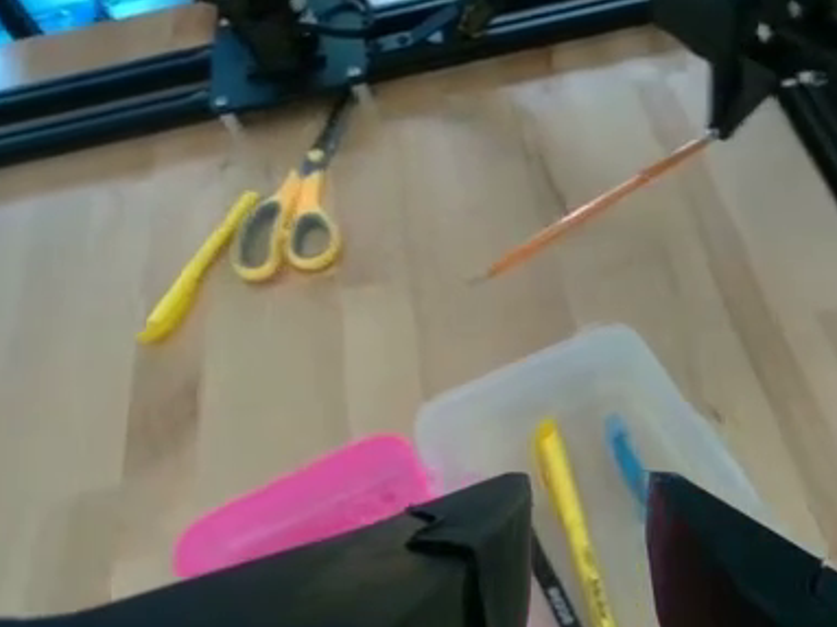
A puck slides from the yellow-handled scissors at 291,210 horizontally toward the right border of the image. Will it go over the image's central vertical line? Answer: yes
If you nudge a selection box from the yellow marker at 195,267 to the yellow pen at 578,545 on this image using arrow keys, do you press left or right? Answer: right
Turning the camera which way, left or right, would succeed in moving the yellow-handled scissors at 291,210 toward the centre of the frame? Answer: left
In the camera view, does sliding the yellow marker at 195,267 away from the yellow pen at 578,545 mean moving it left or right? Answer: left
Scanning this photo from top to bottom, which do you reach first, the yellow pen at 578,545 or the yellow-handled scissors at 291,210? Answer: the yellow-handled scissors
